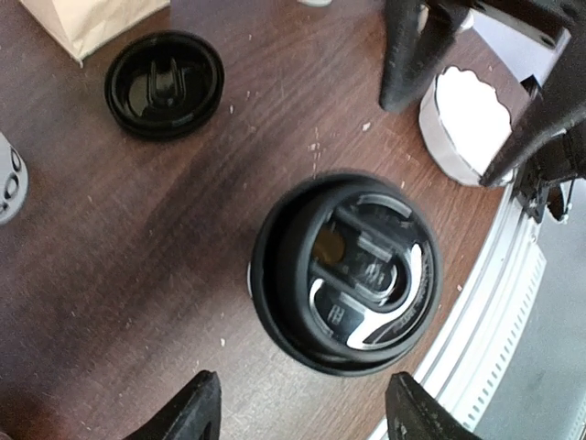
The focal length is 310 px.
Query: Give me the depth of pixel (507, 394).
(A) 0.471 m
(B) 0.169 m
(C) 0.282 m
(D) 0.785 m
Result: C
Query: For this image, determine the depth of pixel (159, 390).
(A) 0.091 m
(B) 0.184 m
(C) 0.045 m
Result: B
Query: Which is further off, pixel (545, 126) or pixel (256, 97)?
(A) pixel (545, 126)
(B) pixel (256, 97)
Result: B
Query: How far is pixel (346, 231) away from pixel (341, 295)?
(A) 0.024 m
(B) 0.046 m
(C) 0.013 m
(D) 0.085 m
Result: A
Query: Tell which is farther away: pixel (341, 295) or pixel (213, 359).
(A) pixel (213, 359)
(B) pixel (341, 295)
Result: A
Query: What's the distance from my viewpoint to pixel (346, 231)?
(A) 0.036 m
(B) 0.116 m
(C) 0.065 m
(D) 0.020 m
Result: B
Query: If I drew a straight line from pixel (545, 126) to pixel (159, 390), how long would it be?
(A) 0.407 m
(B) 0.261 m
(C) 0.636 m
Result: B
Query: How distant is pixel (507, 394) from pixel (213, 359)?
(A) 0.196 m
(B) 0.343 m
(C) 0.601 m
(D) 1.053 m
Result: B
